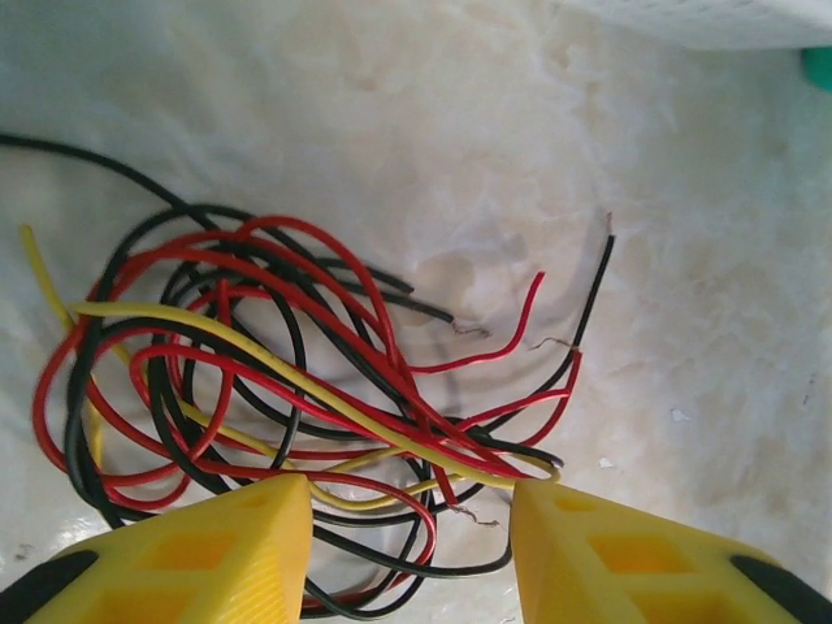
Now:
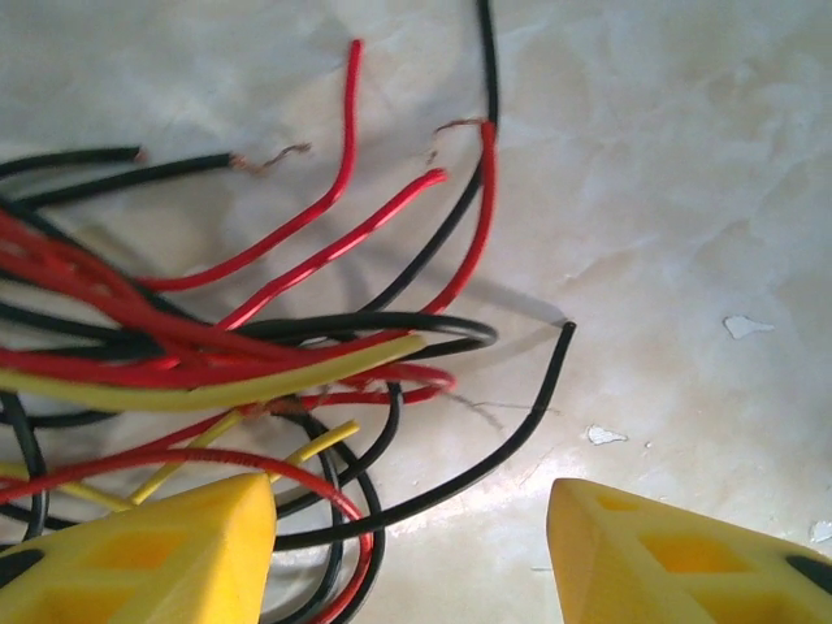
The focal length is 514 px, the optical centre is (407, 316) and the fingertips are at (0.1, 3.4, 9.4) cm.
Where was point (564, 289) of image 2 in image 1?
[611, 375]
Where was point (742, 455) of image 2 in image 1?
[660, 487]
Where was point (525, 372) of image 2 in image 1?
[581, 418]
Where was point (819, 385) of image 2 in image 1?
[700, 455]
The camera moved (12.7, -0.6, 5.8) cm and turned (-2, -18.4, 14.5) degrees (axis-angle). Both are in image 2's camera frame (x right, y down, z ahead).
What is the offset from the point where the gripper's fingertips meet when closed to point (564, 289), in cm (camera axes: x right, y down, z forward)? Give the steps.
Match in image 1: (611, 375)
Lens distortion: small
Corrected for the turn = (611, 375) rotated by (2, 18.4, -14.5) degrees = (845, 280)
Parallax in x = 845 − 564 = 281 px
Pixels from centre = 845 − 407 = 438 px
Depth = (focal length × move right − pixels from centre × move ahead) / parallax = (514 × 12.7 − 438 × 5.8) / 281 = (6527.8 − 2540.4) / 281 = 3987.4 / 281 = 14.2 cm
Right of the camera = (x − centre x) × depth / focal length = (564 − 407) × 14.2 / 514 = 4.3 cm
Down from the camera = (y − centre y) × depth / focal length = (289 − 316) × 14.2 / 514 = -0.7 cm
Offset = (right, down, depth) − fingertips = (4.3, -0.7, 14.2) − (0.1, 3.4, 9.4) = (4.2, -4.1, 4.8) cm
Between the fingers? no
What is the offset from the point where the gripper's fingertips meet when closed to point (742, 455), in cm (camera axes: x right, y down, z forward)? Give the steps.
Match in image 1: (660, 487)
Lens distortion: small
Corrected for the turn = (660, 487) rotated by (2, 18.4, -14.5) degrees = (955, 400)
Parallax in x = 955 − 742 = 213 px
Pixels from centre = 955 − 407 = 548 px
Depth = (focal length × move right − pixels from centre × move ahead) / parallax = (514 × 12.7 − 548 × 5.8) / 213 = (6527.8 − 3178.4) / 213 = 3349.4 / 213 = 15.7 cm
Right of the camera ≈ 10.4 cm
Down from the camera ≈ 4.3 cm
Offset = (right, down, depth) − fingertips = (10.4, 4.3, 15.7) − (0.1, 3.4, 9.4) = (10.3, 0.9, 6.3) cm
Between the fingers? no
